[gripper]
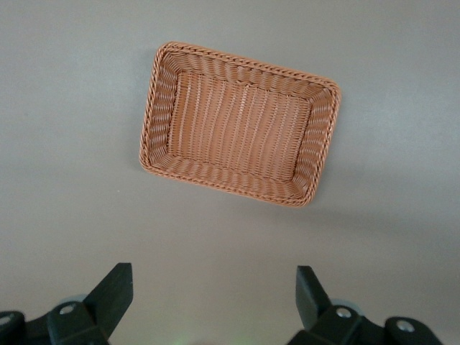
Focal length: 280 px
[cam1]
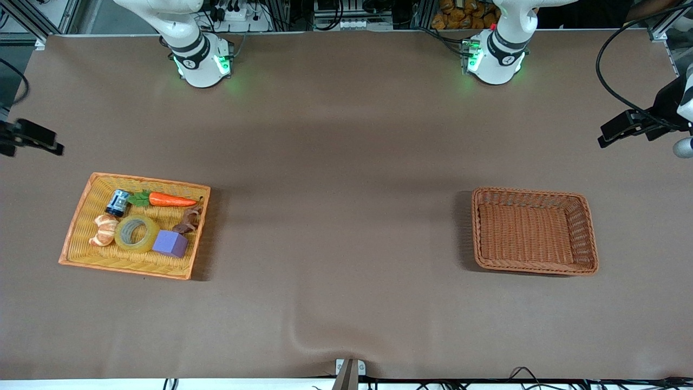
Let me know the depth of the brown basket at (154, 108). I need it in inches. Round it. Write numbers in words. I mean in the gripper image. twenty-one inches
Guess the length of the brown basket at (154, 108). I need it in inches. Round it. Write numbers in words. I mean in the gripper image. fourteen inches
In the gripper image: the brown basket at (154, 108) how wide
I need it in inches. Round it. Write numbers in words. ten inches
